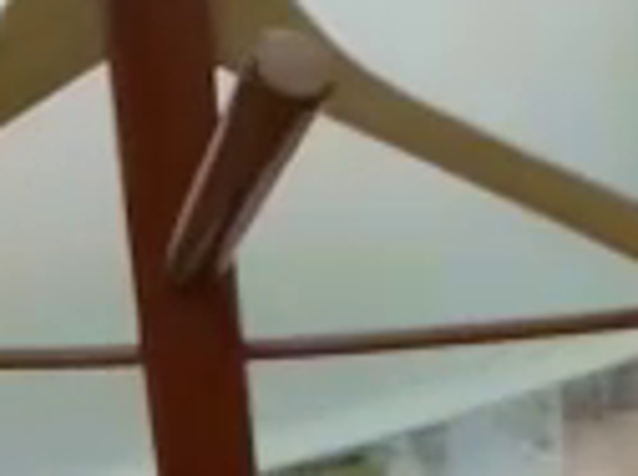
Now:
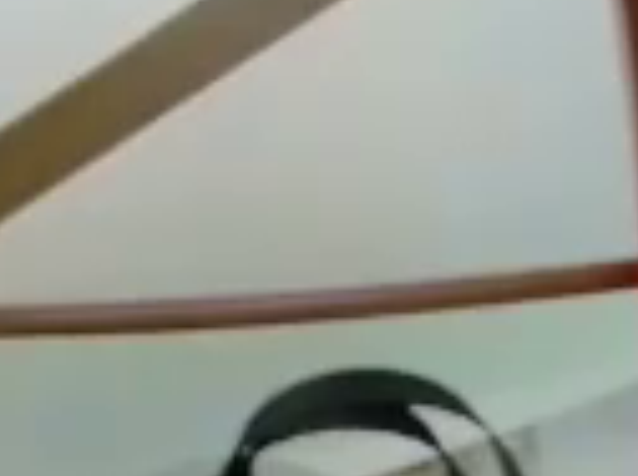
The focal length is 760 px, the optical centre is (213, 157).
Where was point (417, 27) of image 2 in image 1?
hidden
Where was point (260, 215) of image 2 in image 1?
hidden
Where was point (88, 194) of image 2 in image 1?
out of view
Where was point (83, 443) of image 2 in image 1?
out of view
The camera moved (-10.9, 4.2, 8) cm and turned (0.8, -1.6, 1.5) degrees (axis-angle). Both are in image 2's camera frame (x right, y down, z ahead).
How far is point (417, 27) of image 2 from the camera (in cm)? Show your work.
Same point in image 1: hidden, so can't triangulate
Depth by eye ~ 92.8 cm
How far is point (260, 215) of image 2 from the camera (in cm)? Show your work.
Same point in image 1: hidden, so can't triangulate
Depth by eye ~ 86.5 cm
